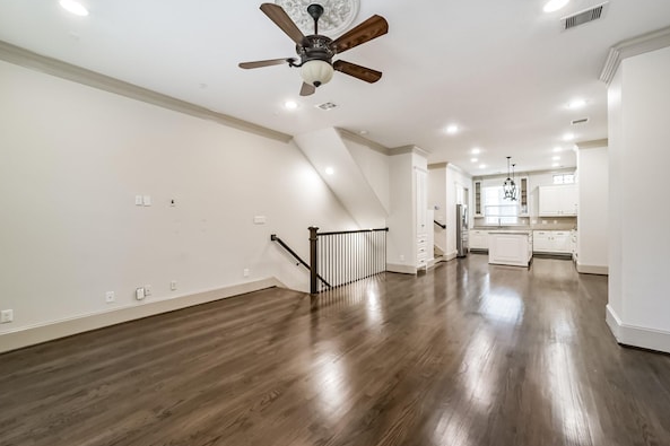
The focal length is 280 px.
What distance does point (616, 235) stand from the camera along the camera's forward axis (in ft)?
10.0

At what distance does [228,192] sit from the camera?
14.9 feet

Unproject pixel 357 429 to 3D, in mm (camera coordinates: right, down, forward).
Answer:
(140, 1267, 1738)

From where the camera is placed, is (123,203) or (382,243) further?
(382,243)

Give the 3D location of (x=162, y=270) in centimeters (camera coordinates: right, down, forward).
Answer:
(-235, 64, 379)

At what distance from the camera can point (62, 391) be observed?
7.02 feet

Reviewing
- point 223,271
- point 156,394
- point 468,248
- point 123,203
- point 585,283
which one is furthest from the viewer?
point 468,248

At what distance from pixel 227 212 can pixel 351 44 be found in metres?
3.30

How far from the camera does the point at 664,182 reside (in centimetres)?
261

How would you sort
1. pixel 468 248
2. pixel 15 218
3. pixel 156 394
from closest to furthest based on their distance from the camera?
pixel 156 394 → pixel 15 218 → pixel 468 248

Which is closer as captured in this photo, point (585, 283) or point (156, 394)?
point (156, 394)

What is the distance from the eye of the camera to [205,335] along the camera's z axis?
10.3 feet

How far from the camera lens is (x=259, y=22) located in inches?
90.5

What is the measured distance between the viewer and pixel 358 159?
18.5 feet

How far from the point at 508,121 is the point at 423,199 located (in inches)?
104

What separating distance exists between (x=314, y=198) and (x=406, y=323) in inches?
135

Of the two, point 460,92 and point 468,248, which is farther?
point 468,248

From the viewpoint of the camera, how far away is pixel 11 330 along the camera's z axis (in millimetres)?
2746

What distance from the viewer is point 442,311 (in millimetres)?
3955

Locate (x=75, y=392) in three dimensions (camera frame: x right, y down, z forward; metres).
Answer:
(-1.96, 1.28, 2.13)

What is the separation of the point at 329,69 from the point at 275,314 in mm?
3066

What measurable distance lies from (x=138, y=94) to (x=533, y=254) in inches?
457

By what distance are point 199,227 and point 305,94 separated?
2.63 metres
